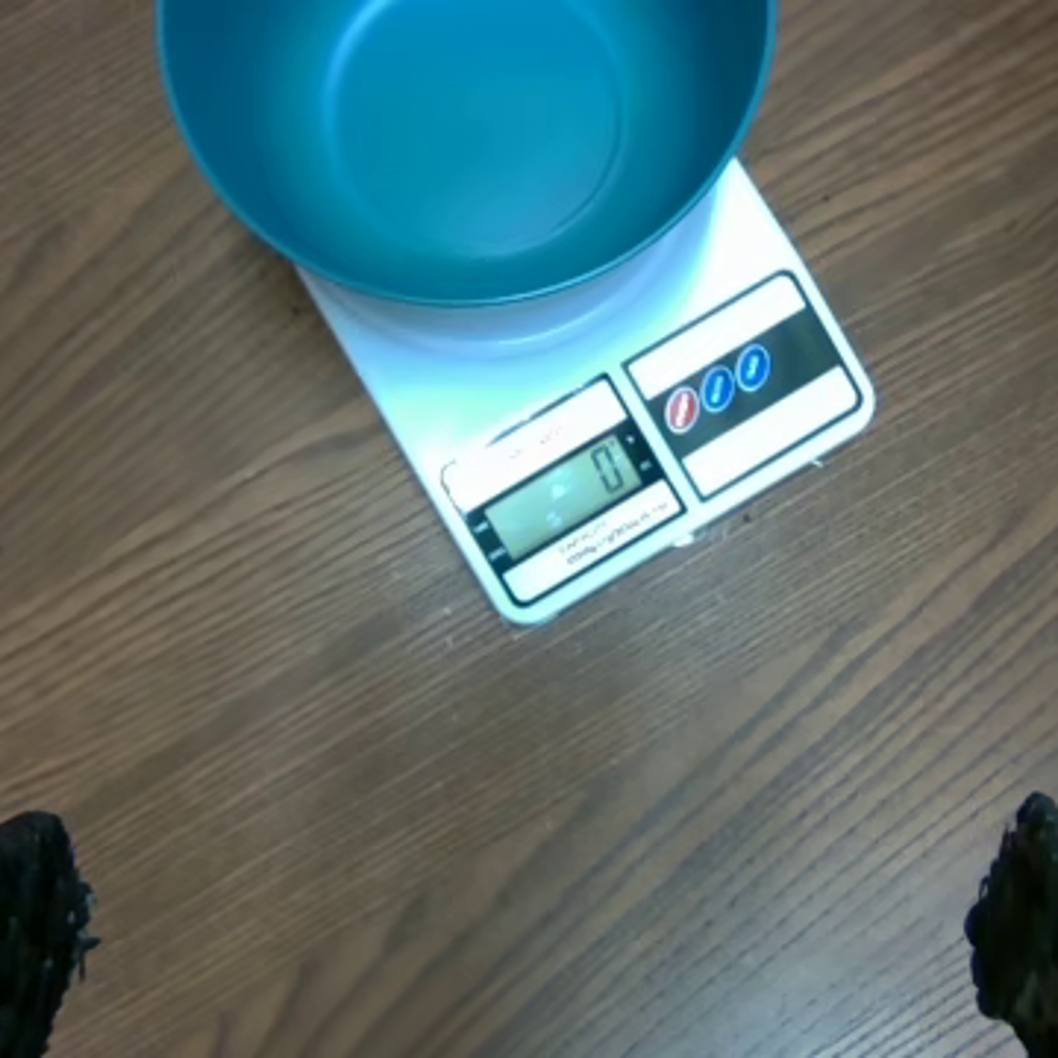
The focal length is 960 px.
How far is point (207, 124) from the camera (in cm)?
26.3
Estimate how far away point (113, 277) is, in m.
0.356
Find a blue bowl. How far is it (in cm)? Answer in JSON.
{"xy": [459, 145], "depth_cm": 32.0}
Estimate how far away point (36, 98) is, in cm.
36.1
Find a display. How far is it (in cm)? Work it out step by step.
Pixel: (595, 480)
Opposite edges: (500, 535), (629, 458)
Size in pixels = sqrt((629 - 500)**2 + (535 - 458)**2) = 150 px
Physical size ~ 5.2 cm
Distance = focal length * physical size / size in pixels = 960 * 5.2 / 150 = 33.3 cm
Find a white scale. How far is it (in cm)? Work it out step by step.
Pixel: (601, 409)
Opposite edges: (409, 458), (789, 241)
Size in pixels = sqrt((789 - 409)**2 + (458 - 241)**2) = 438 px
Physical size ~ 15.2 cm
Distance = focal length * physical size / size in pixels = 960 * 15.2 / 438 = 33.3 cm
